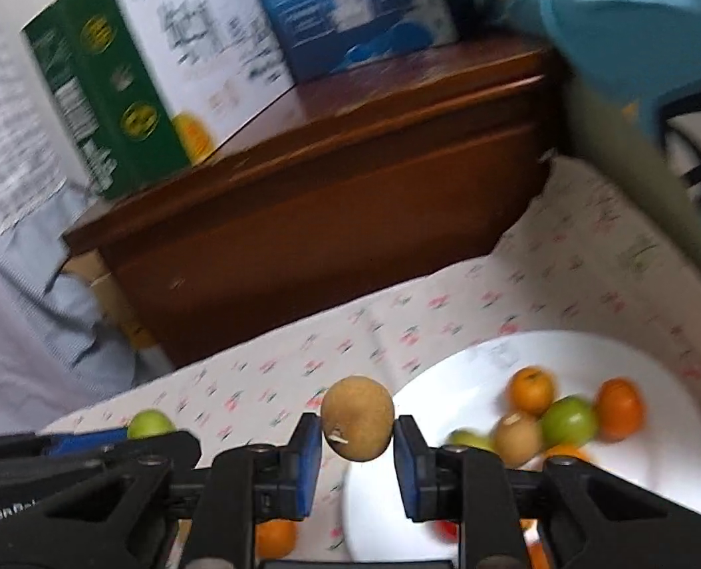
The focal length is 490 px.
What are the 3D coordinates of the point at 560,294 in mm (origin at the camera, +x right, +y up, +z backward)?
(157, -6, -349)

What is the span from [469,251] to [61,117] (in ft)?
1.315

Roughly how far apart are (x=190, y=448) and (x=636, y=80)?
0.287 metres

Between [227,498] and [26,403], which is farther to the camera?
[26,403]

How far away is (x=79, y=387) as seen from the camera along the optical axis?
0.640 metres

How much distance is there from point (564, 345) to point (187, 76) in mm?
379

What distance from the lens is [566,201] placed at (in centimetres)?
35.5

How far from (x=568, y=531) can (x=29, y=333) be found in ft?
2.346

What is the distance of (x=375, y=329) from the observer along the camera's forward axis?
1.330 ft

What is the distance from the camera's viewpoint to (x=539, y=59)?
0.336 m

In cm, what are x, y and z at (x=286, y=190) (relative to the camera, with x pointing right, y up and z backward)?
(-5.5, 8.1, -42.0)

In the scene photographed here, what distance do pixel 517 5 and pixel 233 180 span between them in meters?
0.308

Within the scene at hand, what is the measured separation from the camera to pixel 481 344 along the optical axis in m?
0.330

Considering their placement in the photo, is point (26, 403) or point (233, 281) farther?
point (26, 403)

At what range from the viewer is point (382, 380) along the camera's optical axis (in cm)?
35.7

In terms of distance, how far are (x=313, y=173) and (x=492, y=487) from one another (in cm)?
36.1

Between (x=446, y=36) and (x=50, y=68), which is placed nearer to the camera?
(x=50, y=68)

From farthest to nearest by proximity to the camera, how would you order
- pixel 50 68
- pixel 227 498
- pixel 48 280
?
pixel 48 280
pixel 50 68
pixel 227 498

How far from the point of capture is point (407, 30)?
20.62 inches

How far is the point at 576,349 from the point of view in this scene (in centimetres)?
29.5

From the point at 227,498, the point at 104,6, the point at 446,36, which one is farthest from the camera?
the point at 446,36

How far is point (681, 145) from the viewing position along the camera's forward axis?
0.650 feet

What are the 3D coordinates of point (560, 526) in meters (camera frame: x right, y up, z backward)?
(0.036, -0.041, -0.071)
